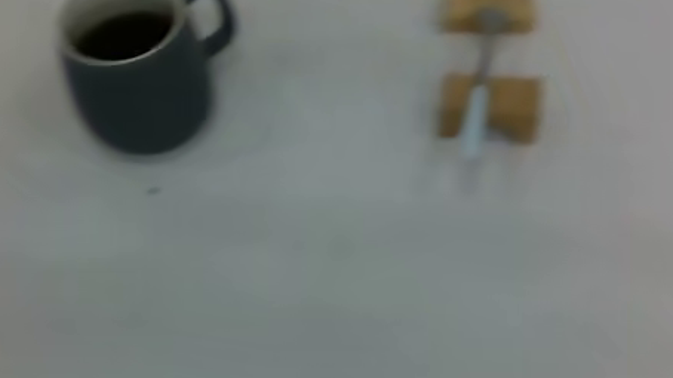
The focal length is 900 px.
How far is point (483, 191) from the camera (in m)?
0.563
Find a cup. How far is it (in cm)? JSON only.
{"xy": [140, 77], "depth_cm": 53.8}
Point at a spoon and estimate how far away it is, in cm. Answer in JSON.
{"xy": [479, 77], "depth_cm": 57.2}
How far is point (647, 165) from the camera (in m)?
0.560
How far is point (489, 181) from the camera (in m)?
0.566
